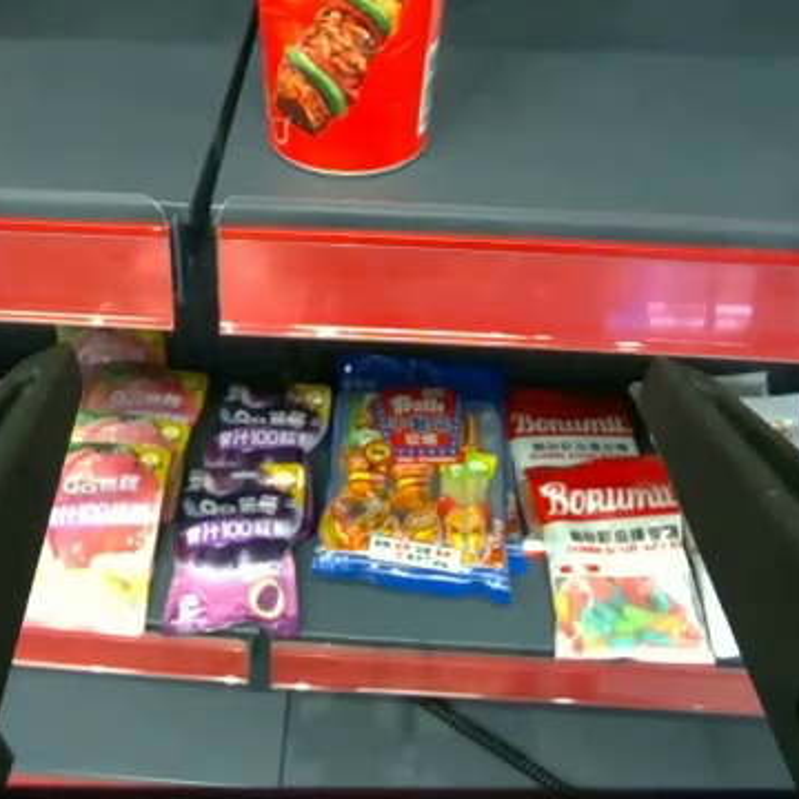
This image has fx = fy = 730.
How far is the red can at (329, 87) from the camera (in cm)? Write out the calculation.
Physical size ≈ 6.0 cm
Edges: (265, 87), (429, 87)
Size in pixels = 429 − 265 = 164 px
Distance from the camera = focal length × physical size / size in pixels = 730 × 6.0 / 164 = 26.7 cm
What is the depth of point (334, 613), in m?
0.587
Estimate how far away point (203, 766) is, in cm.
88.5
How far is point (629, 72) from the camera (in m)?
0.331
